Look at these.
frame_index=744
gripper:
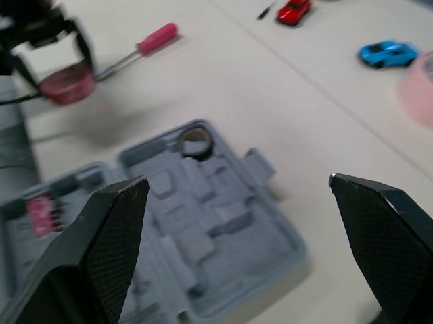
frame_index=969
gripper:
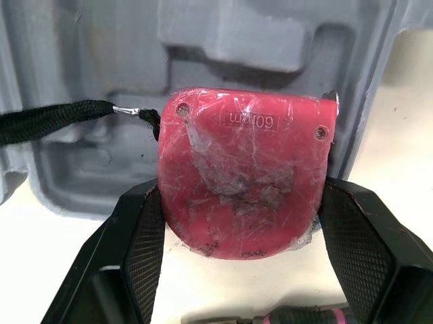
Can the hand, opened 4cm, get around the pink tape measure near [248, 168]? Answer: No.
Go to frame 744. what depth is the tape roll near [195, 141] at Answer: 32.1cm.
